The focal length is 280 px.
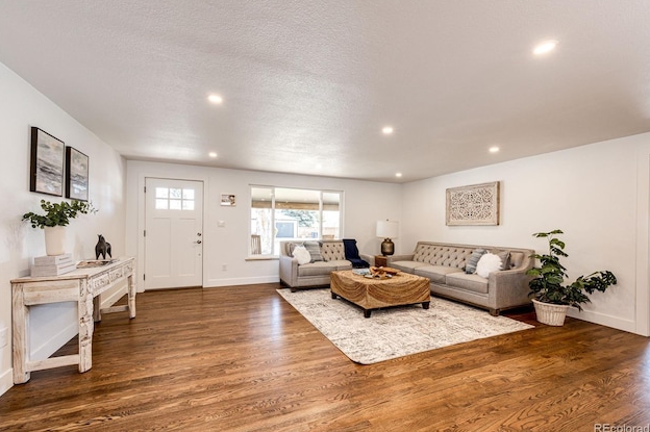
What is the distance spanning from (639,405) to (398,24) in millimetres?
2968

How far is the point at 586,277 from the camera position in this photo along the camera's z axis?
3622 millimetres

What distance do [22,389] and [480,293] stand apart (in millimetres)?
4789

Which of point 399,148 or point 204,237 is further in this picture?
point 204,237

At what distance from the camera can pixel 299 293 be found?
502cm

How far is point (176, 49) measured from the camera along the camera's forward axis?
175 cm

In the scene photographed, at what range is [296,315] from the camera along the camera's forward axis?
3.79 meters

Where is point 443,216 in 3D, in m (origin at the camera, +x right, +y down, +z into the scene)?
(2.49, 0.00, 5.94)

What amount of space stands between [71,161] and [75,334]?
5.97ft

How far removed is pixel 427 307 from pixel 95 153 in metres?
4.84

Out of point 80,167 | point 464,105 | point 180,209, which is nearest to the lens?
point 464,105

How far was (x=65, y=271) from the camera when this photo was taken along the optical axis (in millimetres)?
2374

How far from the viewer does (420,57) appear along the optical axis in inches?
70.5

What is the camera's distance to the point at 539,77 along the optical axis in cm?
200

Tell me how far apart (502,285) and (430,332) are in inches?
55.6

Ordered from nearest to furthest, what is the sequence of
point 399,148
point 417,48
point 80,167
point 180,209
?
1. point 417,48
2. point 80,167
3. point 399,148
4. point 180,209

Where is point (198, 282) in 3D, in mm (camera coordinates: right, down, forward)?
(-2377, 1256, 5366)

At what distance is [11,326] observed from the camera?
2105 mm

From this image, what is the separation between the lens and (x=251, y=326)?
11.1 feet

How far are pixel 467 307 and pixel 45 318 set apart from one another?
16.0 ft

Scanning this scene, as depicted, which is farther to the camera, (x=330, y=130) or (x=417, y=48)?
(x=330, y=130)

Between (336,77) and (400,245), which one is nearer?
(336,77)

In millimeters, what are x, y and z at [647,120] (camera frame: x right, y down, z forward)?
(3224, -957, 2795)
